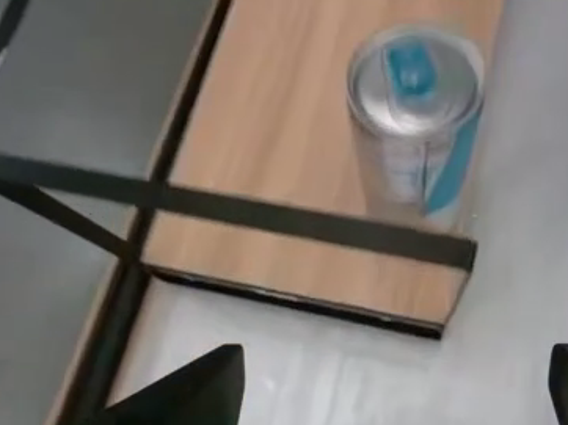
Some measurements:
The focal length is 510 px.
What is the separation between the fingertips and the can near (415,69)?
About 12.5 cm.
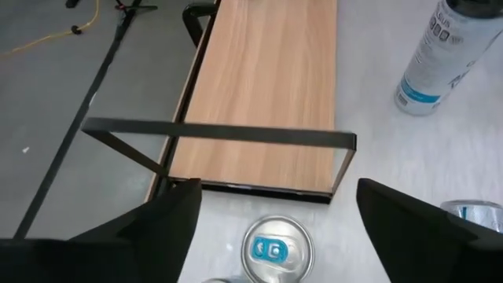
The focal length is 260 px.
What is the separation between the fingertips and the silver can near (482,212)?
About 23.5 cm.
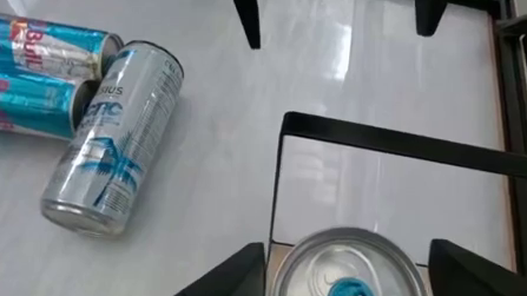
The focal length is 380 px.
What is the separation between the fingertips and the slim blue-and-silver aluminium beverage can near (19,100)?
About 30.2 cm.
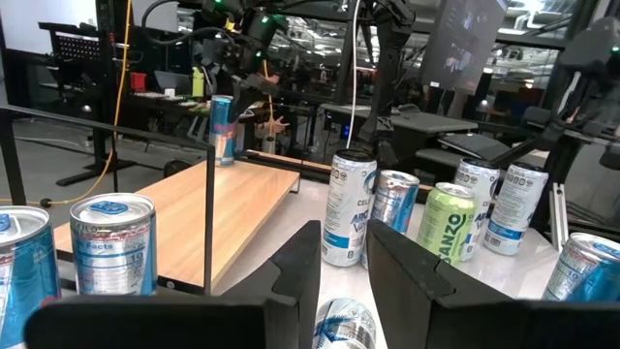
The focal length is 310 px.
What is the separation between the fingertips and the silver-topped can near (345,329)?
About 17.0 cm.
